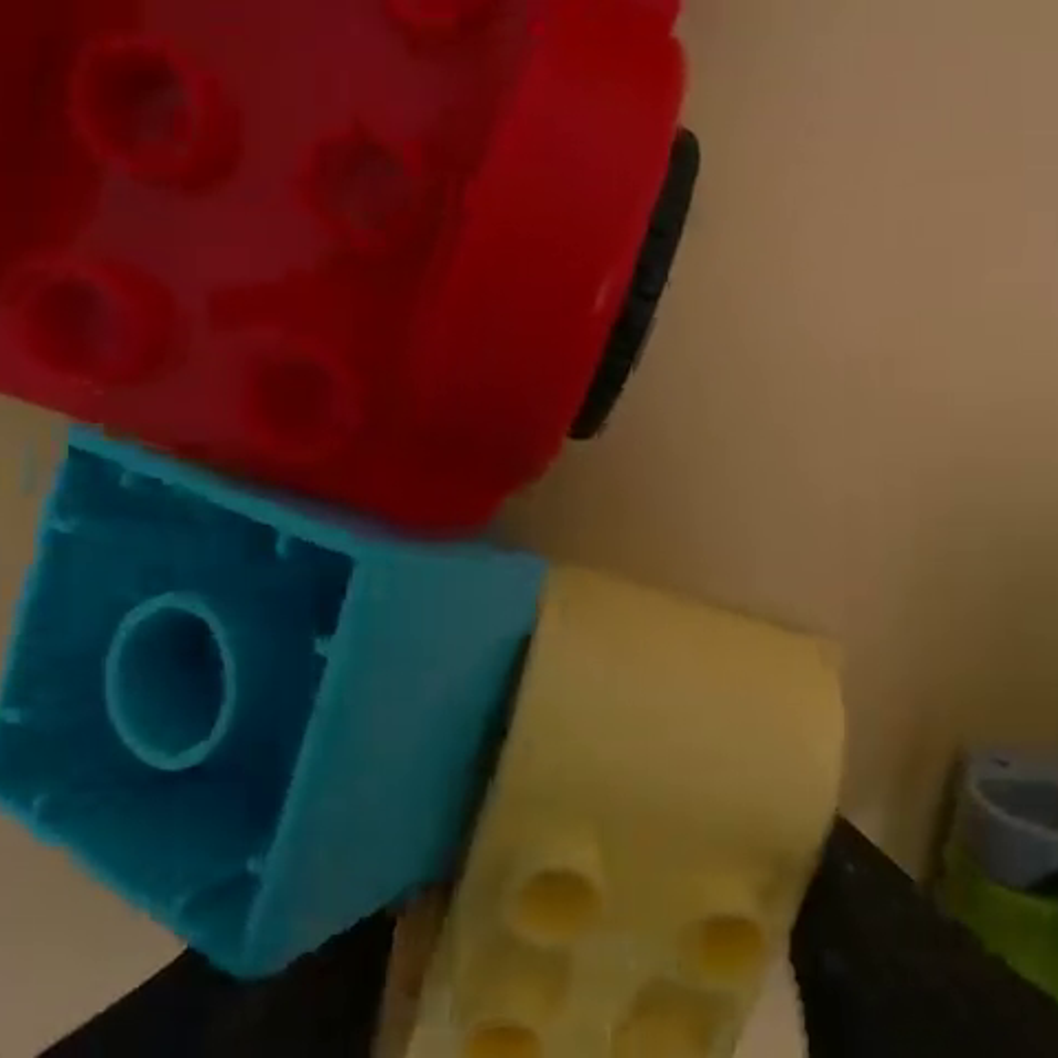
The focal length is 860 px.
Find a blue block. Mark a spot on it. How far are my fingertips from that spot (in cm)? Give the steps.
Where the fingertips would meet: pixel (585, 849), depth: about 9.5 cm
Blue block: pixel (419, 686), depth: about 6.0 cm
Ahead = object depth - fingertip depth = 6.0 - 9.5 = -3.5 cm
Right of the fingertips: about -1.2 cm
Down from the fingertips: about -2.4 cm
Total distance = sqrt(ahead^2 + right^2 + down^2) = sqrt((-3.5)^2 + (-1.2)^2 + (-2.4)^2) = 4.4 cm
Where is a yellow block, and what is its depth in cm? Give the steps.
Pixel: (673, 704)
Edges: (481, 807), (793, 916)
Size in pixels = sqrt((793 - 481)^2 + (916 - 807)^2) = 330 px
Actual size: about 2.9 cm
Depth = focal length * actual size / size in pixels = 860 * 2.9 / 330 = 7.6 cm
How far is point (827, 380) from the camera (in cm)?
9.1
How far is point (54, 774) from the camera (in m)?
0.064
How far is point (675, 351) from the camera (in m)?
0.089
